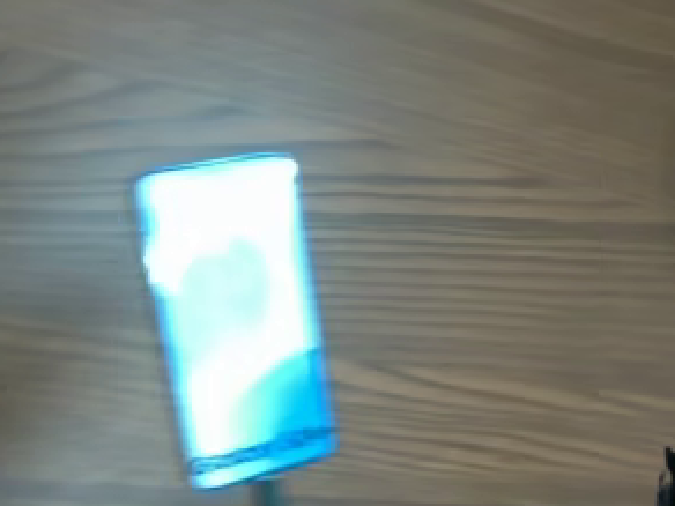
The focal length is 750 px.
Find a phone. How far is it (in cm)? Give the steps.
Location: (227, 271)
Opposite edges: (211, 160), (258, 478)
Apparent span = √((258 − 211)² + (478 − 160)²) = 321 px
Physical span ≈ 15.7 cm
Depth = focal length × physical span ÷ apparent span = 750 × 15.7 ÷ 321 = 36.7 cm
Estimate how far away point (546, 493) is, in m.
0.443
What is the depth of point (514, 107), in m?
0.439
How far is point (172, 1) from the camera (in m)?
0.368
